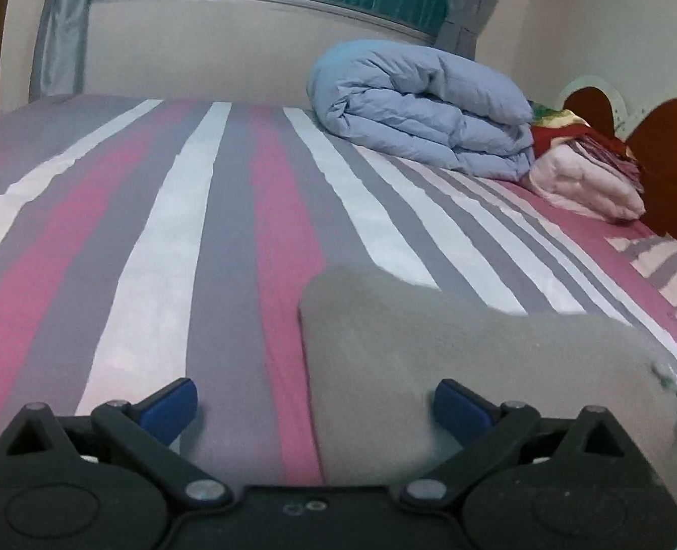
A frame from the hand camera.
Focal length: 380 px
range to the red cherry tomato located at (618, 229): Can't see any red cherry tomato.
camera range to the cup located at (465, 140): Not found.
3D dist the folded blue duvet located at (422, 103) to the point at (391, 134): 11.2 cm.
